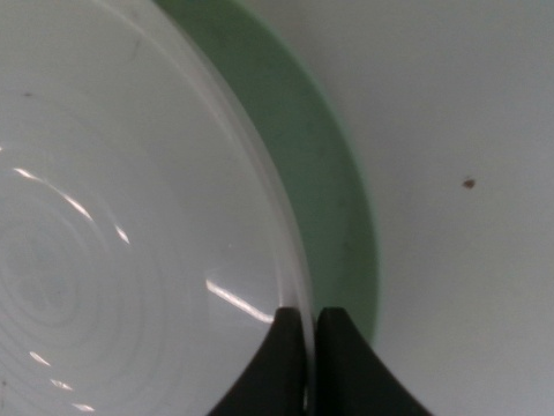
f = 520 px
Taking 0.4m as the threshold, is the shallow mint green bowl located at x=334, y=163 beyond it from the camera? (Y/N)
N
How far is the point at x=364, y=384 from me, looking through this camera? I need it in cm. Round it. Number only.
9
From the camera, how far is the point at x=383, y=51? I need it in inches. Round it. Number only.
6
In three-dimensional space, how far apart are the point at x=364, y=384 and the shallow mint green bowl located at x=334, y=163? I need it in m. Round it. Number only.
0.09
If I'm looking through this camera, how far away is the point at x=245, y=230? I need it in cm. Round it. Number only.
17
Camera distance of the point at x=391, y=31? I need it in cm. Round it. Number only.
16
